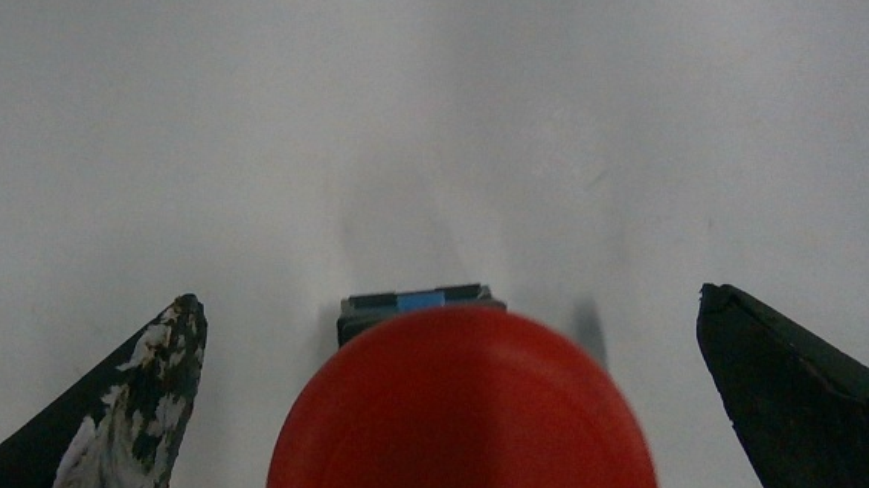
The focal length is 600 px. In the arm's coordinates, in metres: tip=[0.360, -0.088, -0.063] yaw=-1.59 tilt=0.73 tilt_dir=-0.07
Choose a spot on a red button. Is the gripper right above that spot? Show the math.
Red button: at (462, 420)
Going straight down, the gripper lands at: (457, 310)
Offset right in the image ~ -0.004 m
Offset up in the image ~ -0.012 m
Image right, in the arm's axes = (cos(yaw), sin(yaw)) = (cos(-1.59), sin(-1.59)) = (-0.019, -1.000)
Image up, in the arm's axes = (-sin(yaw), cos(yaw)) = (1.000, -0.019)
Move = offset right * image right + offset up * image up = -0.004 * (-0.019, -1.000) + (-0.012) * (1.000, -0.019) = (-0.012, 0.004) m
Goal = tip + move = (0.360, -0.088) + (-0.012, 0.004) = (0.348, -0.084) m
Distance to move = sqrt((-0.012)**2 + 0.004**2) = 0.013 m
Lined up (within 0.02 m)? 0.013 < 0.02, so yes
